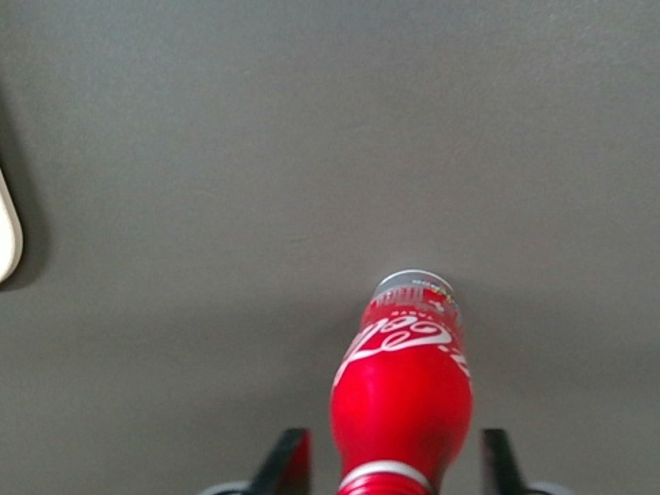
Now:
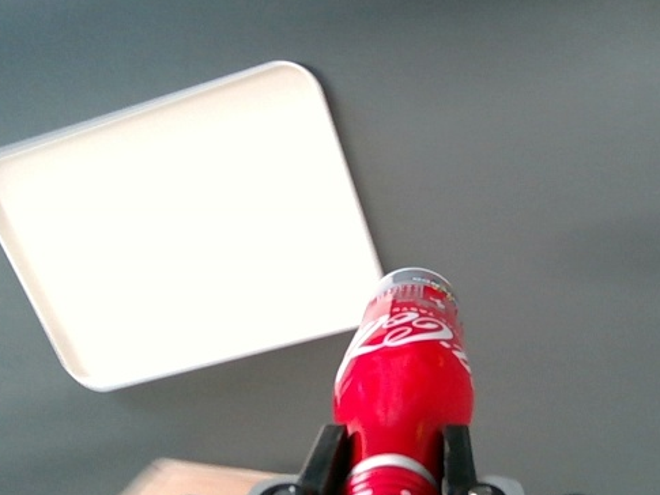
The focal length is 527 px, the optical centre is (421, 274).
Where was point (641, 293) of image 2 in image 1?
[497, 274]
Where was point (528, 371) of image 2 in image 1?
[292, 402]
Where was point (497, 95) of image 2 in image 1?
out of view
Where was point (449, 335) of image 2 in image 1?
moved
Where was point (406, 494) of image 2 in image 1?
moved
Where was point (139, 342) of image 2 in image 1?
out of view
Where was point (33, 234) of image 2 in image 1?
out of view
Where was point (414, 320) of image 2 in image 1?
moved
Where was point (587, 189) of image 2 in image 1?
[401, 63]
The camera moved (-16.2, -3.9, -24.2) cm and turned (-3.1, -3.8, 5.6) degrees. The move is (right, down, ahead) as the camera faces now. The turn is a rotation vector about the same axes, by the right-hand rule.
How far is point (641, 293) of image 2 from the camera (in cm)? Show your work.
Same point in image 1: (497, 274)
Lens distortion: small
Without the rotation = (497, 274) rotated by (3.1, 3.8, -5.6) degrees = (531, 236)
Shift in x = 531 - 641 = -110 px
Pixels from centre = 531 - 421 = 110 px
Depth = (focal length * move right - pixels from centre * move ahead) / shift = (527 * (-16.2) - 110 * (-24.2)) / (-110) = (-8537.4 - (-2662)) / (-110) = -5875.4 / (-110) = 53.4 cm
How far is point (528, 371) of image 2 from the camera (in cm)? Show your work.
Same point in image 1: (292, 402)
Lens distortion: small
Without the rotation = (292, 402) rotated by (3.1, 3.8, -5.6) degrees = (341, 381)
Shift in x = 341 - 528 = -187 px
Pixels from centre = 341 - 421 = -80 px
Depth = (focal length * move right - pixels from centre * move ahead) / shift = (527 * (-16.2) - (-80) * (-24.2)) / (-187) = (-8537.4 - 1936) / (-187) = -10473.4 / (-187) = 56.0 cm
